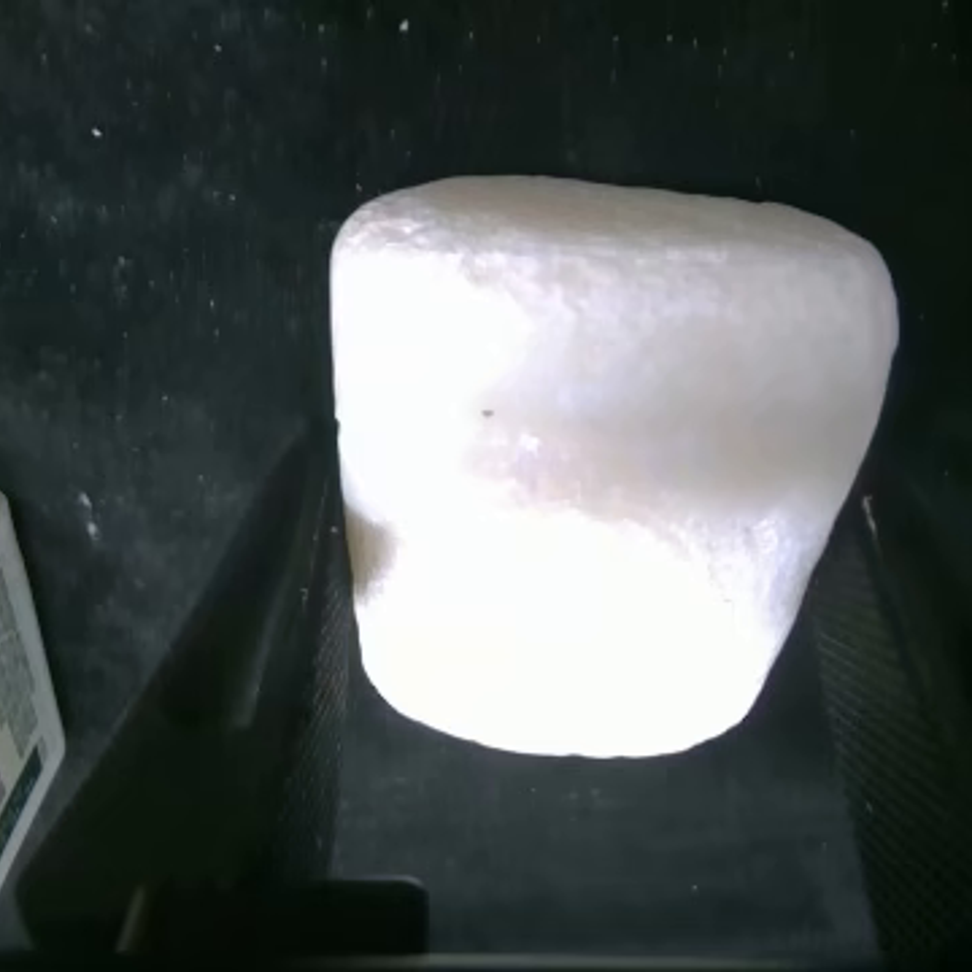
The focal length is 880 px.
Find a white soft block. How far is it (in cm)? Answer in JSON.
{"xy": [614, 346], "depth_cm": 9.6}
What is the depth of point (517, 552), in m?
0.111
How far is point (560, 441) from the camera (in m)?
0.102
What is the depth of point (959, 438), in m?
0.112
